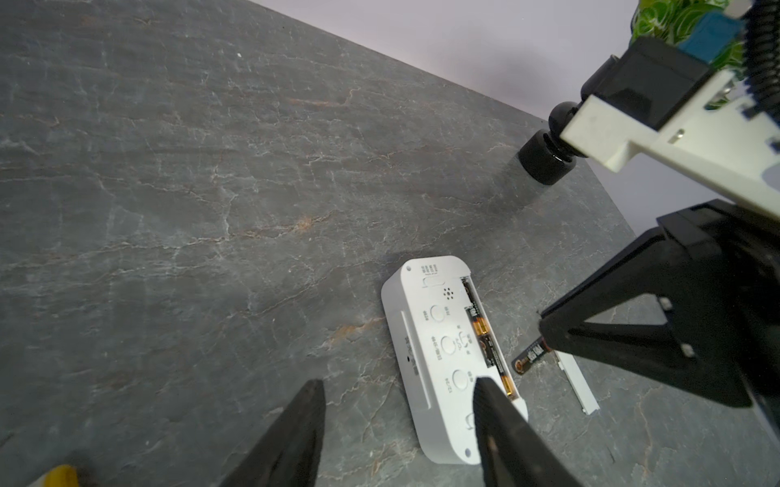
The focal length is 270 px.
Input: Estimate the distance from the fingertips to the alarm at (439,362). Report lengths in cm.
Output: 10.8 centimetres
